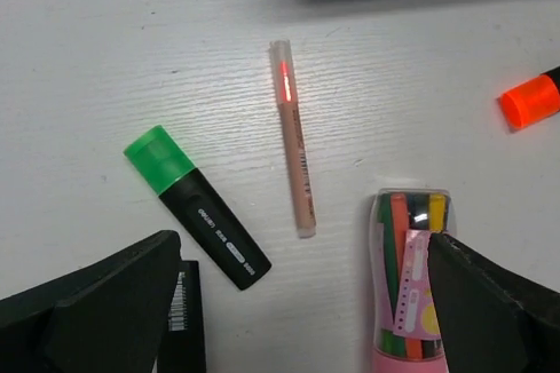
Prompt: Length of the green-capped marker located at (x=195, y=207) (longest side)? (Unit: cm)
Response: About 10.5 cm.

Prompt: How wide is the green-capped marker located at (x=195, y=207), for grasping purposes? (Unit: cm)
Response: About 2.6 cm.

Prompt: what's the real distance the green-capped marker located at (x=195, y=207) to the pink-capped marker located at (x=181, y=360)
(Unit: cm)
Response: About 8.5 cm.

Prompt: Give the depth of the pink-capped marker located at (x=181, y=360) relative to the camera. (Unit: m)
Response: About 0.248 m.

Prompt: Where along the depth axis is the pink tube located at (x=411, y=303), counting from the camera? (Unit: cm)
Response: About 24.6 cm.

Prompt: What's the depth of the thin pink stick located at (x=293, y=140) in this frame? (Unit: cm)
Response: About 26.8 cm.

